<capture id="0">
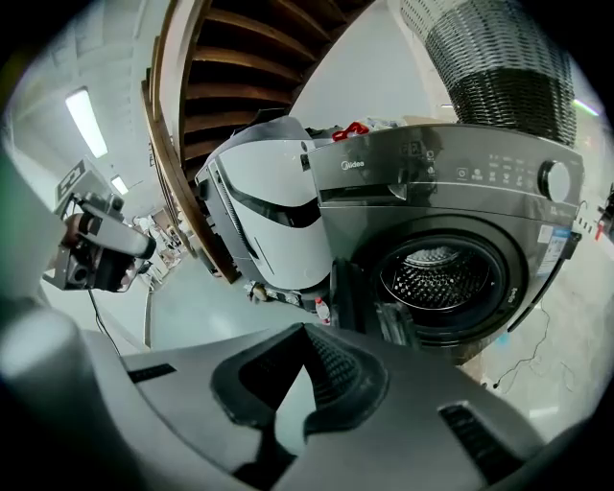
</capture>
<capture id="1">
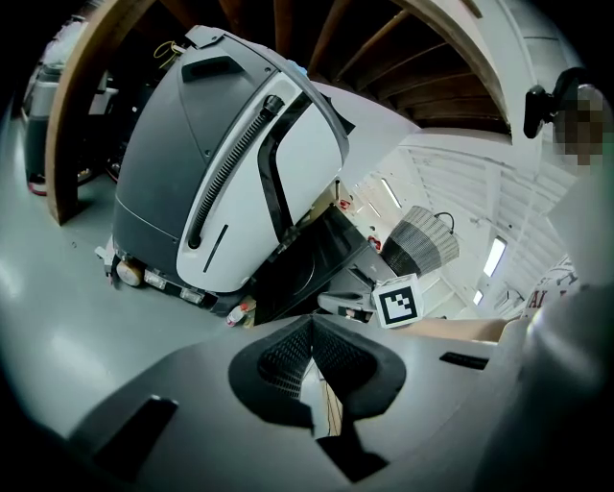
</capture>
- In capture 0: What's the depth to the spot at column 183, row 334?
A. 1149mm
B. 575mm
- A
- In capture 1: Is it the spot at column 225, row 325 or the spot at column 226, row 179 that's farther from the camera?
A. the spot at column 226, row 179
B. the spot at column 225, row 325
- B
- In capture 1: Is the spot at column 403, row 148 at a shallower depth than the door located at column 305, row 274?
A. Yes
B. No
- B
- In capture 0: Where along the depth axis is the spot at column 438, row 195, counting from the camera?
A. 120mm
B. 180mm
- B
